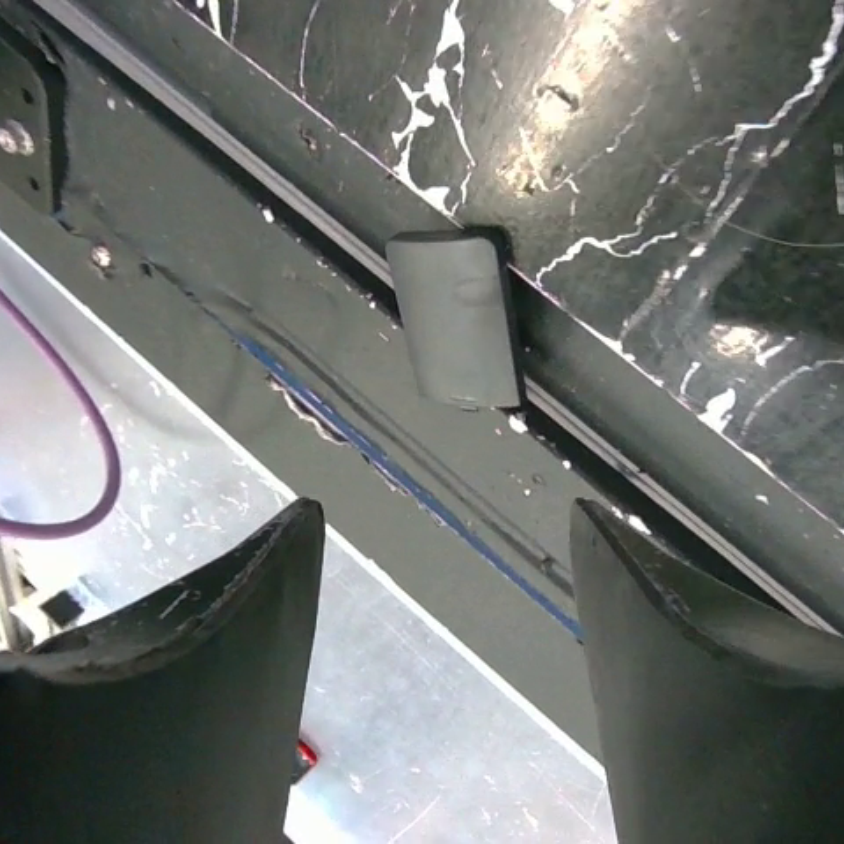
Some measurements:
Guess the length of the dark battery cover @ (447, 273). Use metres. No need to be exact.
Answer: The estimate for the length of the dark battery cover @ (447, 273) is 0.06 m.
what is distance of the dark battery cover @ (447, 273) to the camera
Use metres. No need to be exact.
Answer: From the viewpoint of this photo, the dark battery cover @ (447, 273) is 0.20 m away.
